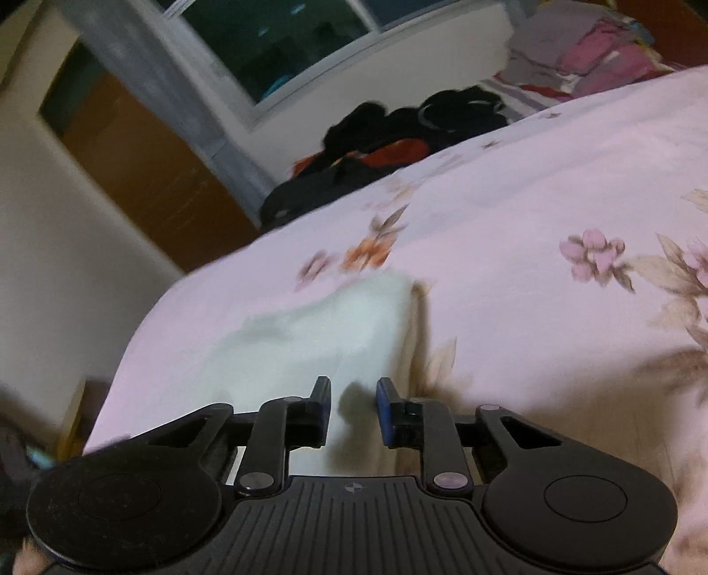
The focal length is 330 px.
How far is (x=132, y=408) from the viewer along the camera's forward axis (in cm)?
38.5

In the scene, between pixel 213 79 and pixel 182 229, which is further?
pixel 182 229

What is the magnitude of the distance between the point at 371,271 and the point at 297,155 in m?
1.707

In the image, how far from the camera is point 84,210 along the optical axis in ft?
5.899

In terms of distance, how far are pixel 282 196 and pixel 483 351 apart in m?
0.968

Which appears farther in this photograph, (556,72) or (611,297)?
(556,72)

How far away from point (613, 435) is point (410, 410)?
112 millimetres

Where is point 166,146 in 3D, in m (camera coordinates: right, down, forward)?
(-1.193, -1.017, 1.682)

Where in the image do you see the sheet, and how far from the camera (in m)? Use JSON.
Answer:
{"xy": [531, 199], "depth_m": 0.240}

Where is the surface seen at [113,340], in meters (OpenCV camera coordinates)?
(-1.678, 0.243, 1.856)

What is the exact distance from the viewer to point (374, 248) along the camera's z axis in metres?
0.315

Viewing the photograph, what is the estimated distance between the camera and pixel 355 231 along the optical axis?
354 millimetres

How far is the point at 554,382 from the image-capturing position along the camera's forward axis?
149mm

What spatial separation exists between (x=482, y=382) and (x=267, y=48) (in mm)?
1954

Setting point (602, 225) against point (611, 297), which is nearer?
point (611, 297)

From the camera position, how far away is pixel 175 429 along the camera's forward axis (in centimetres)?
7.3

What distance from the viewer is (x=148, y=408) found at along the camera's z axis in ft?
1.186

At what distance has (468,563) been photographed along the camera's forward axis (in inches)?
1.41
